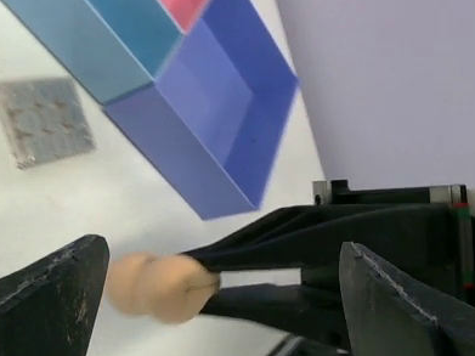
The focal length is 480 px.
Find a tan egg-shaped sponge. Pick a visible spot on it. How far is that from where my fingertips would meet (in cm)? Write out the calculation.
Where the fingertips would meet: at (219, 251), depth: about 14.9 cm
Tan egg-shaped sponge: at (175, 287), depth: about 19.2 cm
Ahead = object depth - fingertip depth = 19.2 - 14.9 = 4.3 cm
Right of the fingertips: about -2.0 cm
Down from the fingertips: about 1.9 cm
Distance = sqrt(ahead^2 + right^2 + down^2) = sqrt(4.3^2 + (-2.0)^2 + 1.9^2) = 5.1 cm
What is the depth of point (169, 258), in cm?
19.7
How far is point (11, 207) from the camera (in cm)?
35.2
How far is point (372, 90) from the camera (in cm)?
76.9
